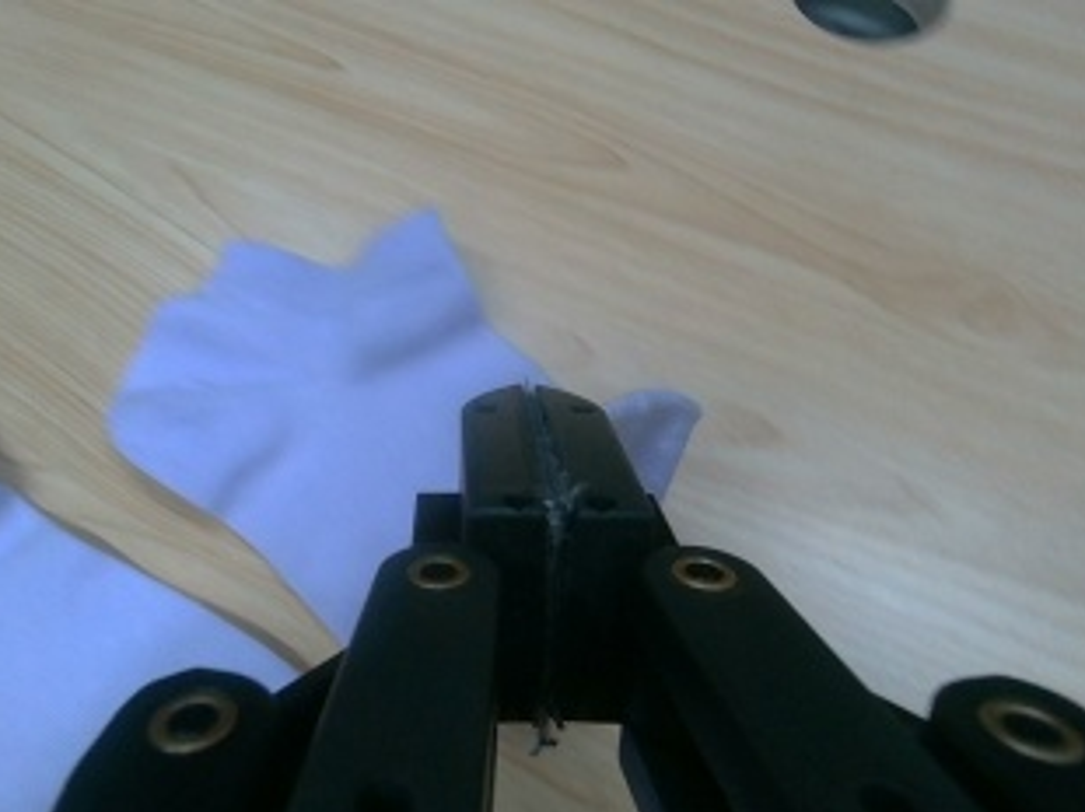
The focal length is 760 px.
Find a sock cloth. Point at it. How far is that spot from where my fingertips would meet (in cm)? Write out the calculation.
Where the fingertips would meet: pixel (510, 463), depth ≈ 11.2 cm
Sock cloth: pixel (309, 369), depth ≈ 18.6 cm
Forward = object depth - fingertip depth = 18.6 - 11.2 = 7.4 cm
Right of the fingertips ≈ -4.3 cm
Down from the fingertips ≈ -1.9 cm
Distance = √(forward² + right² + down²) = √(7.4² + (-4.3)² + (-1.9)²) = 8.8 cm
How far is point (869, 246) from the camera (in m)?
0.207
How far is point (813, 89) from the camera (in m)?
0.231
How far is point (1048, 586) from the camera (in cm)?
16.9
